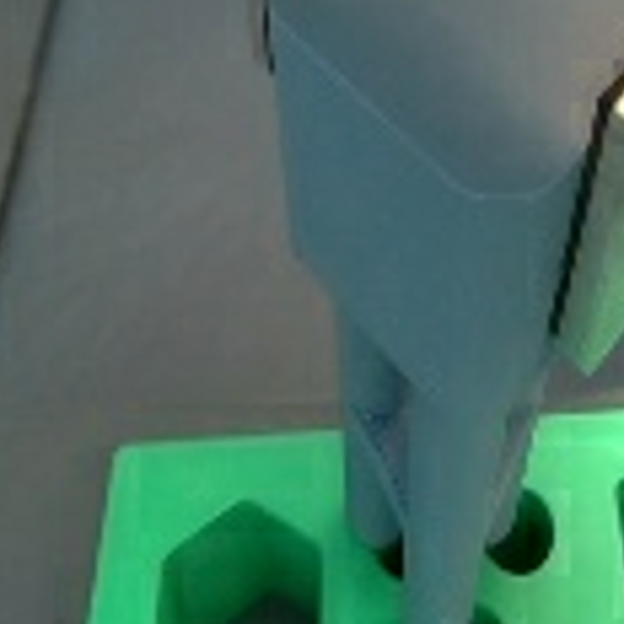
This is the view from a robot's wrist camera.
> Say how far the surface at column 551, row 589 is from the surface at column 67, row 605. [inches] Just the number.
6.7
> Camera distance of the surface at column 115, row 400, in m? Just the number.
0.345
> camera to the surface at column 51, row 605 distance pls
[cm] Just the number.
30.6
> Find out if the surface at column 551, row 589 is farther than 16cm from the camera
Yes
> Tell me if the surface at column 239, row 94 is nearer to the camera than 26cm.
No
